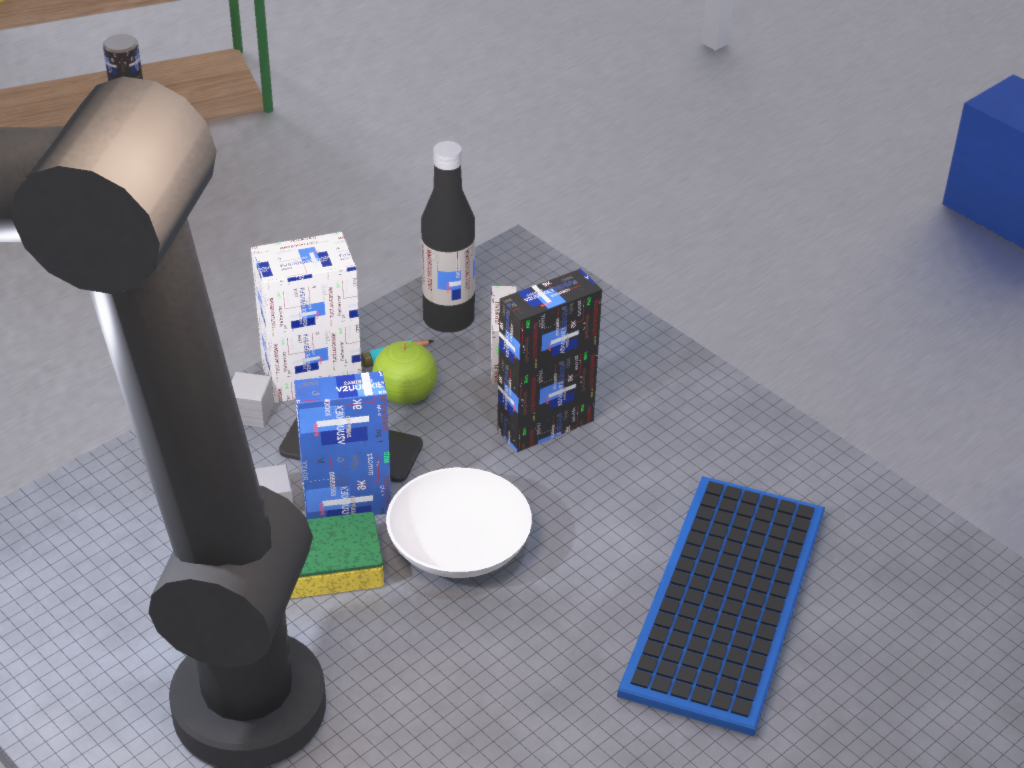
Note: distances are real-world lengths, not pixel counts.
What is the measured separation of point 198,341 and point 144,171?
16.0 centimetres

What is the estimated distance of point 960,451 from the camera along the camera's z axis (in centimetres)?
303.8

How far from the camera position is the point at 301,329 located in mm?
1877

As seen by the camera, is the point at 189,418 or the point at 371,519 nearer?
the point at 189,418

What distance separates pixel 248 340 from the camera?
322.6 cm

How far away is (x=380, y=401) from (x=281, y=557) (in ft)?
0.890

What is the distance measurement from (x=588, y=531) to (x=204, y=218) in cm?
190.4

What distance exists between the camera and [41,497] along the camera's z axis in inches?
71.56

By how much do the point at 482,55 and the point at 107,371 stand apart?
128.0cm

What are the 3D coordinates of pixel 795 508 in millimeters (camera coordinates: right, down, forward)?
(289, 127, 1805)

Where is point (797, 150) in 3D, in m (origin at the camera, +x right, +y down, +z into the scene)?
(0.601, -0.491, 3.724)

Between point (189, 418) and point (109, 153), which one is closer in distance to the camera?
point (109, 153)

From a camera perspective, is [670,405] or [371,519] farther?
[670,405]

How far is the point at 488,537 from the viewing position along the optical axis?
1.781 metres

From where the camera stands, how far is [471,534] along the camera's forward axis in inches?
70.21

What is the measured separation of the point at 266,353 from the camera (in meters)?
1.913

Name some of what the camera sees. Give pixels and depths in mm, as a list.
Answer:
- block [253, 397]: 1878 mm
- sponge [341, 556]: 1715 mm

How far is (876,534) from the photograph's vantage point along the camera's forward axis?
1799 mm
